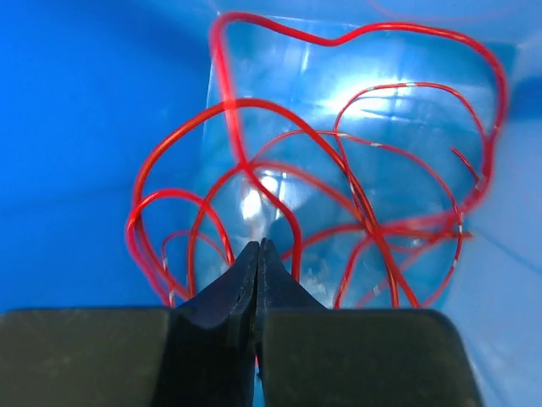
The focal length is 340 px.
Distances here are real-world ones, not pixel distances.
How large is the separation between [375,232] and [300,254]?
0.037 meters

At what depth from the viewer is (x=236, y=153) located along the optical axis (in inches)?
6.34

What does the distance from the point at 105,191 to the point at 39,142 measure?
0.095 ft

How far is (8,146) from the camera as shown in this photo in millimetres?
72

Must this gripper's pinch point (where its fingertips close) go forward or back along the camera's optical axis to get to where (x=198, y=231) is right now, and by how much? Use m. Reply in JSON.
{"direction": "forward", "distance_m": 0.022}

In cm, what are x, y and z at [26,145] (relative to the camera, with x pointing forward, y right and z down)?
(7.6, -5.6, -1.4)

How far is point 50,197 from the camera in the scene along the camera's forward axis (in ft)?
0.281

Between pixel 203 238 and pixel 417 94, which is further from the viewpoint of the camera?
pixel 203 238

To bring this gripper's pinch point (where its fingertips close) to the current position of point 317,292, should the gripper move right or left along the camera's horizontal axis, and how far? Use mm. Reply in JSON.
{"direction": "right", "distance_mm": 27}

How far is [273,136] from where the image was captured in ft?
0.513

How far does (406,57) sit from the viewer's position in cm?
13.9

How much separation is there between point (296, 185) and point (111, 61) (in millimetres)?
91

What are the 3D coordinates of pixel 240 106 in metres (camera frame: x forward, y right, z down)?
(0.157, -0.015, -0.047)

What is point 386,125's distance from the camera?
0.478ft

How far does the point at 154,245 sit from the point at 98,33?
0.268ft

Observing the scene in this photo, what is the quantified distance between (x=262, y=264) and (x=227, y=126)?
0.077m

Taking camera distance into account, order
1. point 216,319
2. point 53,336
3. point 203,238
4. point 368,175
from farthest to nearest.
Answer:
point 203,238 > point 368,175 > point 216,319 > point 53,336

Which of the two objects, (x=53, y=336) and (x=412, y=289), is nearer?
(x=53, y=336)

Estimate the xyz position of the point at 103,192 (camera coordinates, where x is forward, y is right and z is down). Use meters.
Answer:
(0.105, -0.053, -0.004)

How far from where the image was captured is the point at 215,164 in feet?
0.537

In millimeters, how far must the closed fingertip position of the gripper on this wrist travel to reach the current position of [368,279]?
54

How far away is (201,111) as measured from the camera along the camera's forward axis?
0.510 feet

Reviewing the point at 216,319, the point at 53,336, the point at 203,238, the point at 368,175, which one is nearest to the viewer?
the point at 53,336

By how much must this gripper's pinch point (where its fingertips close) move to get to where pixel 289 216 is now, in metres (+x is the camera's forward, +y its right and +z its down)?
(0.012, 0.013, -0.014)

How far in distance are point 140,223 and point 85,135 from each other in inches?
1.73

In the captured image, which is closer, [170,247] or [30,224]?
[30,224]

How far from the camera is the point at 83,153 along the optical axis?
3.66 inches
